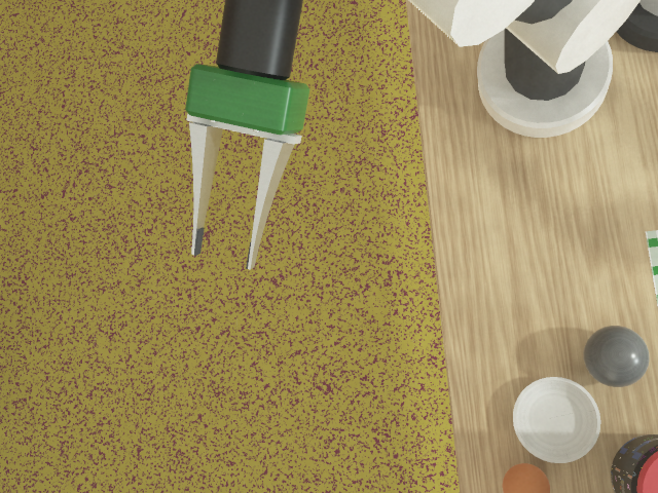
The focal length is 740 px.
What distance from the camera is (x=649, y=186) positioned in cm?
73.9

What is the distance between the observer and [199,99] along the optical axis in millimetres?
535

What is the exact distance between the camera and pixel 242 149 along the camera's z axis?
64.86 inches

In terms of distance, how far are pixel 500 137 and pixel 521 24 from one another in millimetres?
205

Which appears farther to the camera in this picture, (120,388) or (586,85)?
(120,388)

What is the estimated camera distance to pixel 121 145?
1719 millimetres

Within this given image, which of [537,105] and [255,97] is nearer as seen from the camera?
[255,97]

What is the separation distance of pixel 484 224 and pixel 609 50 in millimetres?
211

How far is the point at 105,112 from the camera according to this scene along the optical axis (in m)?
1.747

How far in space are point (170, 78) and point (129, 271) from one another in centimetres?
45.8

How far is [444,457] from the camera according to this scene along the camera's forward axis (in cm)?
141.7

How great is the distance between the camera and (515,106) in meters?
0.750

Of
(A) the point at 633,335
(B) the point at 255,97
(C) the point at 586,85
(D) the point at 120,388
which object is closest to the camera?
(B) the point at 255,97

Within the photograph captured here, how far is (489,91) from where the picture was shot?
75.9 cm

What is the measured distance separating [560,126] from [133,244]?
1140mm

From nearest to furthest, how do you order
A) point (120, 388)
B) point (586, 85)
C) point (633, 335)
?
point (633, 335)
point (586, 85)
point (120, 388)

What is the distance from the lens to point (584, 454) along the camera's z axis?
0.686 metres

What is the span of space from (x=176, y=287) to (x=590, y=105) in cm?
108.4

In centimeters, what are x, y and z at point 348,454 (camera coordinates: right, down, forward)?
(3.7, 40.8, 145.9)

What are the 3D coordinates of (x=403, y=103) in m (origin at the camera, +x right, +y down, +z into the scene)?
(0.158, -0.305, 1.584)

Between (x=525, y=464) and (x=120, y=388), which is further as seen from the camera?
(x=120, y=388)

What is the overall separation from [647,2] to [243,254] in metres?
1.031

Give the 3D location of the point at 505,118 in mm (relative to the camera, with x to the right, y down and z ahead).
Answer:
(179, -130, 754)
